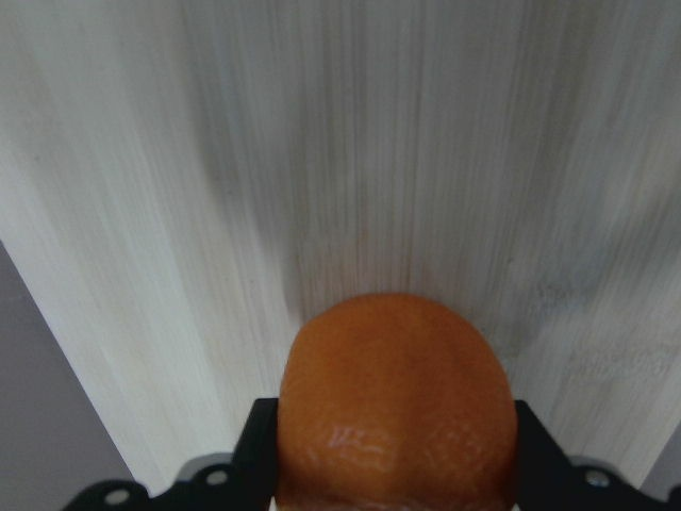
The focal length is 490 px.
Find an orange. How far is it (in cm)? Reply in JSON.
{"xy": [398, 412], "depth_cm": 10.7}
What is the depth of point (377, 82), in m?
0.116
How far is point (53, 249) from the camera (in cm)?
15.0
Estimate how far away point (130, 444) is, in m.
0.215
